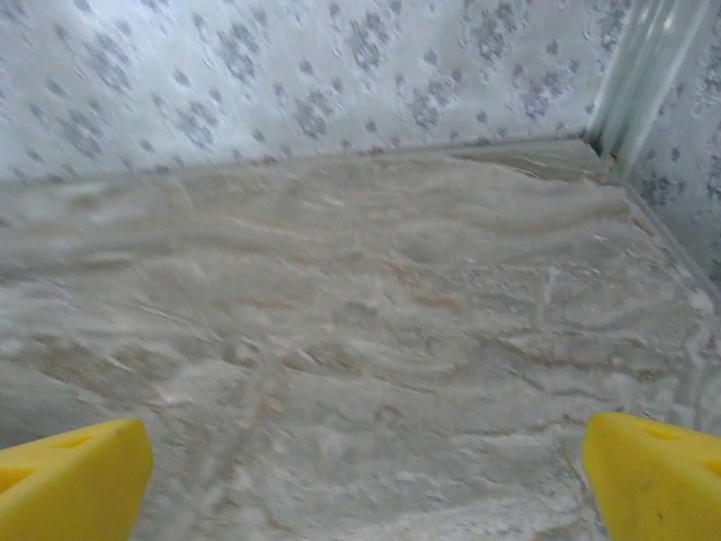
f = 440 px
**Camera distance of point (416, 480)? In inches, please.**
9.2 inches.

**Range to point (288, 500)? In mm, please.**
229 millimeters.

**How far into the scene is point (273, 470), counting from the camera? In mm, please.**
240 millimeters.

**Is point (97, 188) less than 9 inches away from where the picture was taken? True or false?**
False.

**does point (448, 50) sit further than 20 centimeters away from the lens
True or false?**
True.

